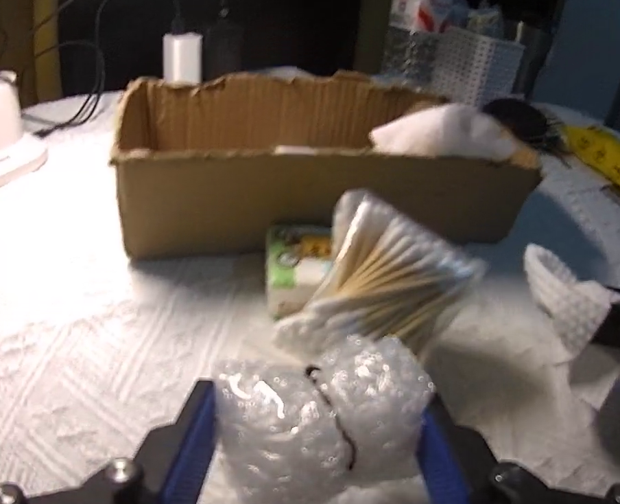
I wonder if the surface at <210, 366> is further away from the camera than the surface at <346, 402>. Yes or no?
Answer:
Yes
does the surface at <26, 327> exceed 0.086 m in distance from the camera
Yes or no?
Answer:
Yes
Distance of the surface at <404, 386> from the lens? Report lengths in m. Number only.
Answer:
0.105
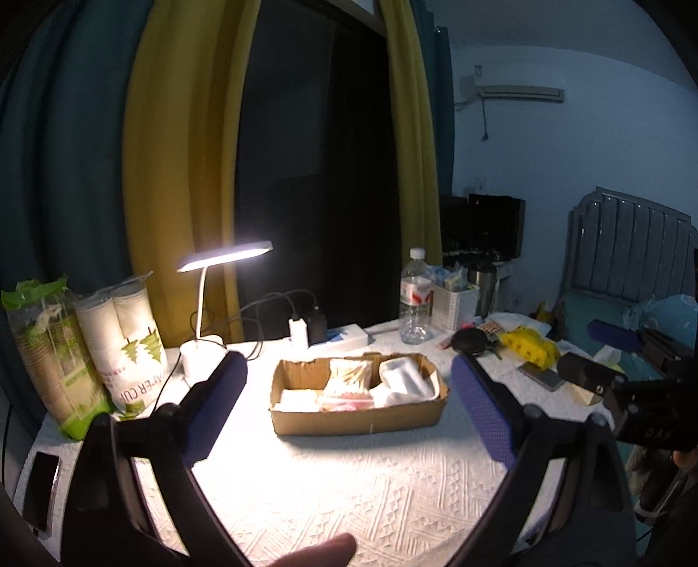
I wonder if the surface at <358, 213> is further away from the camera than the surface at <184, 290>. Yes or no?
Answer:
Yes
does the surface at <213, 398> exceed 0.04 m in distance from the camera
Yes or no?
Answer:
Yes
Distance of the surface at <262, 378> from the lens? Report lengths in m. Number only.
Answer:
0.487
